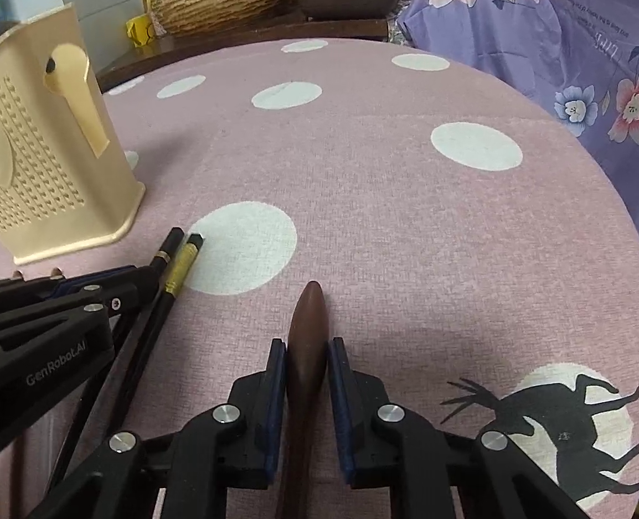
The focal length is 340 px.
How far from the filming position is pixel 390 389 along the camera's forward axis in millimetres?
124

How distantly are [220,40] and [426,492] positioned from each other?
0.790 m

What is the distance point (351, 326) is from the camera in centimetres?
14.4

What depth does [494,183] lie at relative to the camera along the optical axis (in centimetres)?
19.4

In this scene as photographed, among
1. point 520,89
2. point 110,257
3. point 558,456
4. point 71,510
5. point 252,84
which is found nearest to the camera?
point 71,510

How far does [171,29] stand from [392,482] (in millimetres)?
925

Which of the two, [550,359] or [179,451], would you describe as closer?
[179,451]

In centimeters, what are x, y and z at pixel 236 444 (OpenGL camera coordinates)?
(-1.9, -4.3, -7.0)

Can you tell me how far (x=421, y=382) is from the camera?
12.4cm

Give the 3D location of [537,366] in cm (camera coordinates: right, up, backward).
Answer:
(9.3, -4.5, -11.8)

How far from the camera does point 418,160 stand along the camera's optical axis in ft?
0.707

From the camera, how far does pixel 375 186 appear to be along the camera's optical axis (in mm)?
202

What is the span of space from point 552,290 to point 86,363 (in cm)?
19.1

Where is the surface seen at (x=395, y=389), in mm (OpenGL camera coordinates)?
(30, -51, -124)

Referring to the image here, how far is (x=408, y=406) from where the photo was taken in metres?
0.119

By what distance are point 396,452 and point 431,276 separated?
0.330 ft

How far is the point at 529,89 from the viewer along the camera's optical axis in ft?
1.692

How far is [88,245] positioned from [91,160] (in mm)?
64

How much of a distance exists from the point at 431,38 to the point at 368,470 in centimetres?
70.3

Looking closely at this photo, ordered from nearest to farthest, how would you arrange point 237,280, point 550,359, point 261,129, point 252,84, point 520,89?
1. point 550,359
2. point 237,280
3. point 261,129
4. point 252,84
5. point 520,89

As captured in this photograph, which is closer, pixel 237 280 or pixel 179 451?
pixel 179 451

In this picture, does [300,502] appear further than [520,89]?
No

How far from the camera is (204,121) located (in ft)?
0.977
